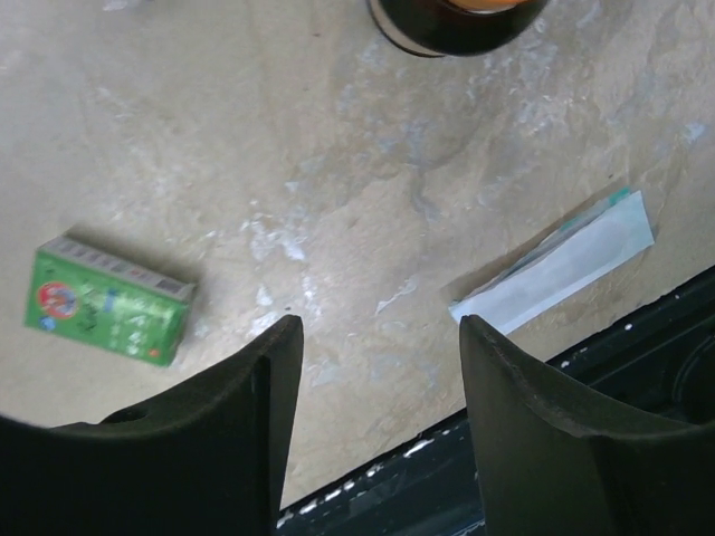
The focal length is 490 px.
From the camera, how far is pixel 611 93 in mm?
177

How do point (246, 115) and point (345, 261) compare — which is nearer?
point (246, 115)

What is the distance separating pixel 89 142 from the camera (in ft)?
0.608

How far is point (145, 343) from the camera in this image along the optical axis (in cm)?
19.6

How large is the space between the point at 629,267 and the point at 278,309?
15.4 cm

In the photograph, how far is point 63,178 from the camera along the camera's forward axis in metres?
0.191

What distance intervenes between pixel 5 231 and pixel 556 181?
0.722ft

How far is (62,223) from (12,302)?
0.146 feet

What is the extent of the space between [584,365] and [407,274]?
0.315 ft

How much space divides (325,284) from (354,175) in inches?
1.88

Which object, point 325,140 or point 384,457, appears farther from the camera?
point 384,457

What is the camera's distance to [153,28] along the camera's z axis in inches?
6.72

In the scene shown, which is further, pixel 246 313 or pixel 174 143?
pixel 246 313

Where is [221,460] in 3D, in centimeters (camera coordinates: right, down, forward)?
(-2.1, 3.0, 7.5)

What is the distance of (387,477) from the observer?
0.806ft

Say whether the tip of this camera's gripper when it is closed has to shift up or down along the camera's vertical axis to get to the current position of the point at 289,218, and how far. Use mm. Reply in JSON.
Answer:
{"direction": "up", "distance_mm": 37}

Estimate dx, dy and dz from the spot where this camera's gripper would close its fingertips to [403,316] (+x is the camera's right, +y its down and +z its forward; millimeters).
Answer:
(13, 4, 64)

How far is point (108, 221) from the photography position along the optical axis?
19.7cm

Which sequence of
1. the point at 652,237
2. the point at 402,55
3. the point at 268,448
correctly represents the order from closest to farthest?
the point at 268,448 < the point at 402,55 < the point at 652,237

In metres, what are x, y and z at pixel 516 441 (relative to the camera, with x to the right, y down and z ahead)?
(0.028, 0.031, 0.084)

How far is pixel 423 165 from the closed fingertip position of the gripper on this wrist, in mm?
72

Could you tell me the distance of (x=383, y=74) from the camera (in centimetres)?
17.6

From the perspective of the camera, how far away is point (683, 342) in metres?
0.205

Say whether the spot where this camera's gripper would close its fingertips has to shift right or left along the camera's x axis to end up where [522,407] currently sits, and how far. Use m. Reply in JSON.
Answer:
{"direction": "right", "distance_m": 0.021}

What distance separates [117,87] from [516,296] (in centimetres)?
17.4

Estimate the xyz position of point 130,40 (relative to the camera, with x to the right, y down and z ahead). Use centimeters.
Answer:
(-7.8, -7.8, 17.2)

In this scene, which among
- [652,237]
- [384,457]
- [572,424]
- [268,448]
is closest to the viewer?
[572,424]
